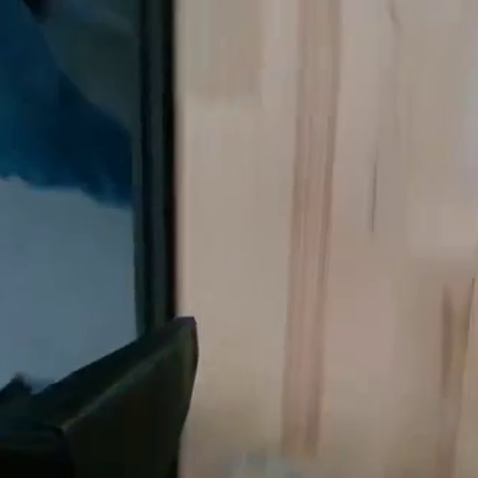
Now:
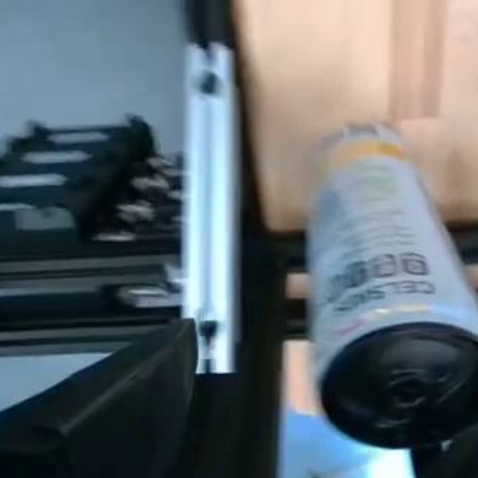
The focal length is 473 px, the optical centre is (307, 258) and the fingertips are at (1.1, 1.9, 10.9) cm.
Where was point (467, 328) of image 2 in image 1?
out of view
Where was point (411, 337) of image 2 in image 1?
out of view
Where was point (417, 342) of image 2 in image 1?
out of view
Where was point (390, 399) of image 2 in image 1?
out of view
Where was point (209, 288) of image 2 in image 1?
out of view
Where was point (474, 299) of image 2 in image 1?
out of view
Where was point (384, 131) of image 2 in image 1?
[271, 470]
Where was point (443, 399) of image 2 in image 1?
out of view
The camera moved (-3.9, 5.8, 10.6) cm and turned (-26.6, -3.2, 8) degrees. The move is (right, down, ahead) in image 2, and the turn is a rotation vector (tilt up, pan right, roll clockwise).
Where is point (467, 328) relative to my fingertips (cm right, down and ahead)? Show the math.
Same point in image 1: out of view, so can't triangulate
Estimated depth: about 12.3 cm
Right of the camera = (x - centre x) * depth / focal length = (467 - 307) * 12.3 / 473 = 4.2 cm
Down from the camera = (y - centre y) * depth / focal length = (328 - 258) * 12.3 / 473 = 1.8 cm
From the fingertips = (right, down, depth) - fingertips = (4.2, 1.8, 12.3) - (1.1, 1.9, 10.9) = (3.1, -0.1, 1.4) cm
Is that point where the fingertips would close? maybe
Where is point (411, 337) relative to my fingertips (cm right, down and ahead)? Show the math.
Same point in image 1: out of view, so can't triangulate
Estimated depth: about 12.3 cm
Right of the camera = (x - centre x) * depth / focal length = (411 - 307) * 12.3 / 473 = 2.7 cm
Down from the camera = (y - centre y) * depth / focal length = (337 - 258) * 12.3 / 473 = 2.1 cm
From the fingertips = (right, down, depth) - fingertips = (2.7, 2.1, 12.3) - (1.1, 1.9, 10.9) = (1.6, 0.2, 1.4) cm
Is that point where the fingertips would close? maybe
